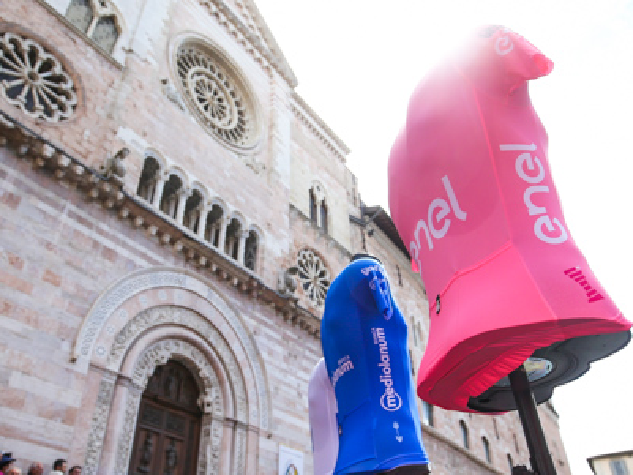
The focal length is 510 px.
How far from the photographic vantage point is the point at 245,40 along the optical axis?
1707cm

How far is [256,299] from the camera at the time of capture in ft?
39.4

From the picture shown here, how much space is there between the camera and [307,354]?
1282 centimetres

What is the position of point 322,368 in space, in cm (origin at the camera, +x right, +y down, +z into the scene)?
(3, 81, 311)

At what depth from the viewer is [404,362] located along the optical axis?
248 cm

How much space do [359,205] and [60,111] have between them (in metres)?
13.3

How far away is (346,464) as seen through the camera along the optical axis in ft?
6.98

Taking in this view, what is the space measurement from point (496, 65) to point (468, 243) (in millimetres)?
651

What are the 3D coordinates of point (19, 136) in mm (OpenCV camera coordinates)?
(-4909, -1669, 8055)

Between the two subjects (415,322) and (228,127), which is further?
(415,322)

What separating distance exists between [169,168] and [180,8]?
5988 mm

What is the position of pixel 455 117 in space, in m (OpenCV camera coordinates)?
(0.48, -0.42, 1.82)

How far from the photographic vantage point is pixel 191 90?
44.6 ft

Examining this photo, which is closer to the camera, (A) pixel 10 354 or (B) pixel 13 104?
(A) pixel 10 354

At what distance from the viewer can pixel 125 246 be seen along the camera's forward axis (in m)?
9.28

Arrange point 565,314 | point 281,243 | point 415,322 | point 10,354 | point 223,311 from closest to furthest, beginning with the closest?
point 565,314 < point 10,354 < point 223,311 < point 281,243 < point 415,322

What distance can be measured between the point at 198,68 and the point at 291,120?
4.29 metres

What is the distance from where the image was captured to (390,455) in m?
2.09

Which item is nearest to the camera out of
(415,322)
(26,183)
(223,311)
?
(26,183)

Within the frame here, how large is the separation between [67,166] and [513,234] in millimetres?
8663

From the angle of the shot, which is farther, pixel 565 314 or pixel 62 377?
pixel 62 377

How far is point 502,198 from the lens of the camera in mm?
1658

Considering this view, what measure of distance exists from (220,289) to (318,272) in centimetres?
510
